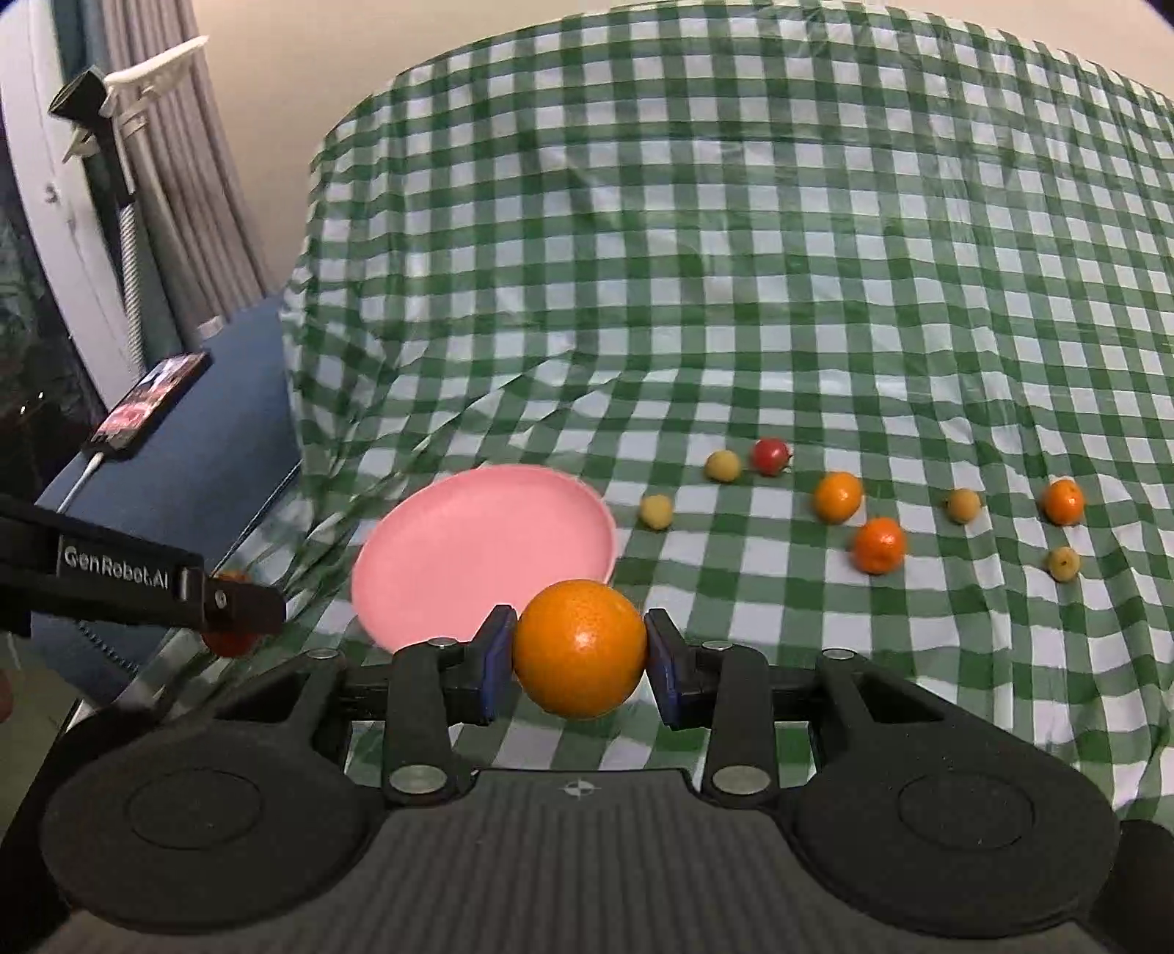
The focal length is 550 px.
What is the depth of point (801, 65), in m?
0.461
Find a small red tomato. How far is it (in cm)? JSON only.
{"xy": [771, 456], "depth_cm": 43.0}
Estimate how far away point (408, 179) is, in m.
0.601
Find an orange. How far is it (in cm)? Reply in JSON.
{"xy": [580, 648], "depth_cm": 11.7}
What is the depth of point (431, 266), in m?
0.623
